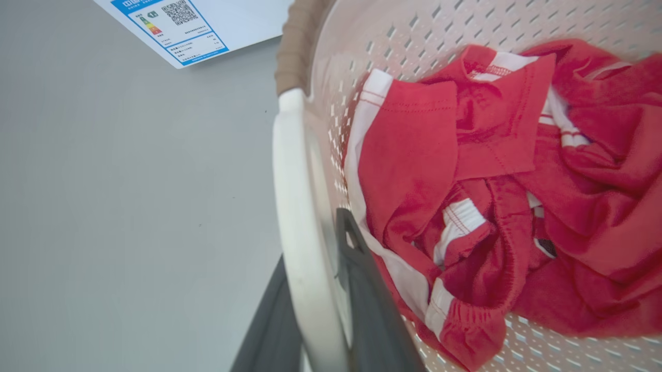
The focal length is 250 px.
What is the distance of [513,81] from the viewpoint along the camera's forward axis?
0.14m

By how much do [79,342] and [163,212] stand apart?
0.434 feet

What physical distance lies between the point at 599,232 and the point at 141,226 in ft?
0.98

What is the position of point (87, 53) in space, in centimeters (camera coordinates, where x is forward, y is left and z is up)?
(19.6, 20.2, 12.1)

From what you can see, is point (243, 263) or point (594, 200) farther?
point (243, 263)

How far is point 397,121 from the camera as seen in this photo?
0.476 ft

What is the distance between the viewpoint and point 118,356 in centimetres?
19.5

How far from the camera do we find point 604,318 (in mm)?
135

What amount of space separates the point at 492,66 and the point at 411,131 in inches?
2.47

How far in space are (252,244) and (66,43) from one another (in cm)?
22.9

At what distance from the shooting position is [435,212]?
0.481 feet

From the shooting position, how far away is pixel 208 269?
195 mm

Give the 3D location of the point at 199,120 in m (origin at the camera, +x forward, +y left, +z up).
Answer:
(0.193, 0.102, 0.061)

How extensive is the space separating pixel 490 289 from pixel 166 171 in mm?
235

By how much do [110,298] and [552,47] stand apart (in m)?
0.35

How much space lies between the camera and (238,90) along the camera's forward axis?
19.4 cm

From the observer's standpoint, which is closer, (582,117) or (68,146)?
(582,117)

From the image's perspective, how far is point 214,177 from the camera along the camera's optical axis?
0.637 ft

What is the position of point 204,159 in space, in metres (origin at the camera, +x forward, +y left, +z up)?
(0.194, 0.098, 0.030)

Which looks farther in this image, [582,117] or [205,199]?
[205,199]

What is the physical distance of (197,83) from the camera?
0.19 metres
